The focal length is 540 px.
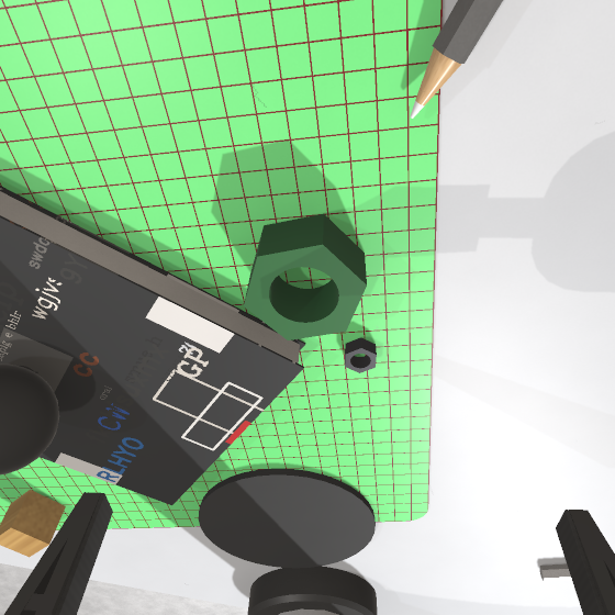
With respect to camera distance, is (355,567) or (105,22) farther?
(355,567)

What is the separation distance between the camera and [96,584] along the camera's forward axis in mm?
2040

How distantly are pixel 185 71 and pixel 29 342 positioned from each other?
125mm

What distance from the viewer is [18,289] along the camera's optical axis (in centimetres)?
19.9

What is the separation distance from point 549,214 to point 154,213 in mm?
139

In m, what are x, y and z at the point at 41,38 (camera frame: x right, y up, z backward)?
(-0.078, 0.079, -0.159)

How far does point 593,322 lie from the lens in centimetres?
21.8

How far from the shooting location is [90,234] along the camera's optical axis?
0.20 m

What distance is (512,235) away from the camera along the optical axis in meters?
0.20

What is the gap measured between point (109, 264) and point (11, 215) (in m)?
0.04

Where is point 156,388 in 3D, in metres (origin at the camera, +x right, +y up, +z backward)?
(-0.064, -0.034, -0.230)

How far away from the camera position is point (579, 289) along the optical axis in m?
0.21

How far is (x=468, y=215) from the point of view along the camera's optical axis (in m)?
0.19

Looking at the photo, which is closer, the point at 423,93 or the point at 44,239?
the point at 423,93

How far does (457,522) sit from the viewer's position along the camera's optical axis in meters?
0.32

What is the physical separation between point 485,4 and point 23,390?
0.651 ft

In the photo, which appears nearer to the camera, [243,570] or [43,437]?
[43,437]
